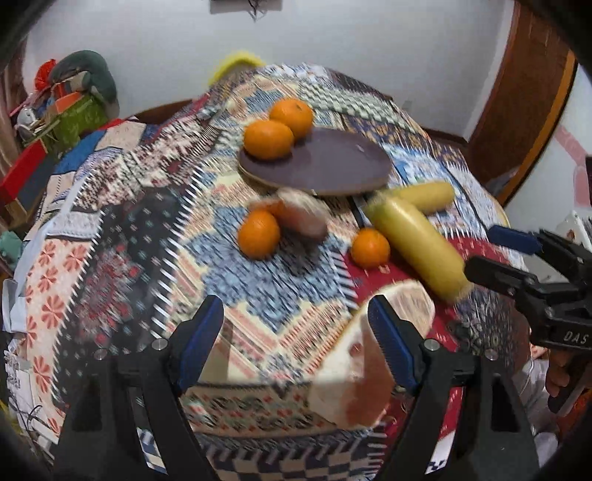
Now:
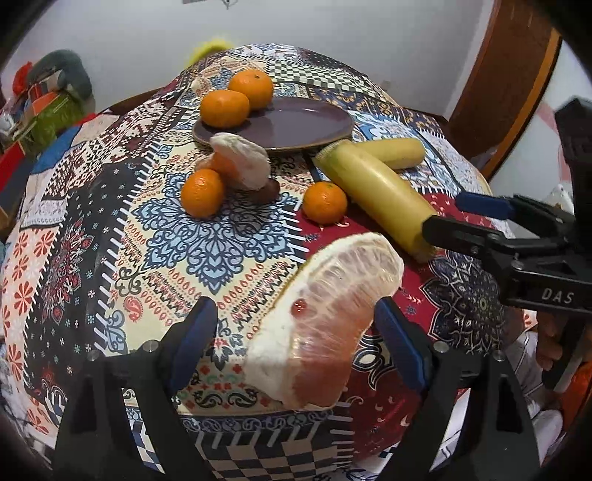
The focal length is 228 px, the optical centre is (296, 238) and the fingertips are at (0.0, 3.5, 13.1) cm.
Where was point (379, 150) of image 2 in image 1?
[418, 198]
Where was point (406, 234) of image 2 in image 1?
[439, 281]
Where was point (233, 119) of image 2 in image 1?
[278, 152]
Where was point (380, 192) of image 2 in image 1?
[420, 243]
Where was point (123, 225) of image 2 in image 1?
[174, 257]
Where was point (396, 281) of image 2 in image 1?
[428, 322]
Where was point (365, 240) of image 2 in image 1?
[406, 288]
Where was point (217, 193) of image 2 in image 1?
[274, 236]
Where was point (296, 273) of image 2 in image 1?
[350, 317]
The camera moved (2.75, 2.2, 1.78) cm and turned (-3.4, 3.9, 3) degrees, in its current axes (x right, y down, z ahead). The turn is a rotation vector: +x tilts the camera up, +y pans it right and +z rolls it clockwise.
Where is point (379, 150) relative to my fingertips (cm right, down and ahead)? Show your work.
Same point in image 1: (418, 198)
Lens distortion: too large to triangulate
Depth: about 19.5 cm
Right of the camera: about 7.9 cm
Down from the camera: about -8.3 cm
From the fingertips = (right, down, depth) - fingertips = (7.9, -8.3, 19.5) - (0.0, 3.5, 13.1) = (7.9, -11.8, 6.4) cm
Between the fingers? no
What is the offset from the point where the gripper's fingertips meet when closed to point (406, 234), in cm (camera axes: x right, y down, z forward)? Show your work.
Same point in image 1: (439, 281)
Lens distortion: too large to triangulate
Depth: about 14.1 cm
Right of the camera: about 7.4 cm
Down from the camera: about -0.3 cm
From the fingertips = (right, down, depth) - fingertips = (7.4, -0.3, 14.1) - (0.0, 3.5, 13.1) = (7.4, -3.8, 1.0) cm
Between the fingers? no
